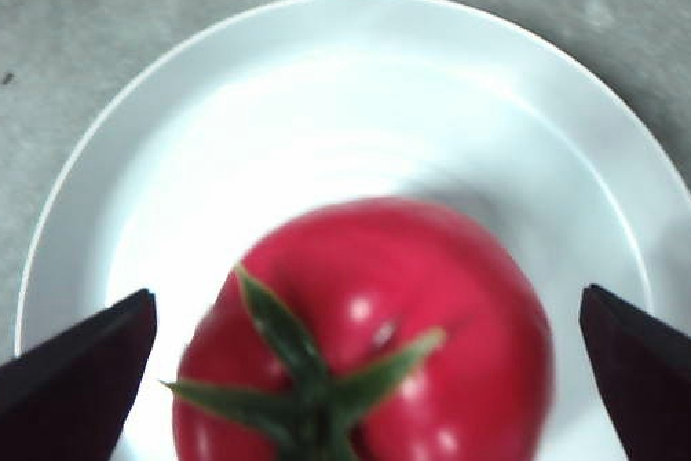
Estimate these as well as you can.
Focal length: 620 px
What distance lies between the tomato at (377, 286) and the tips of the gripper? 0.6 cm in a straight line.
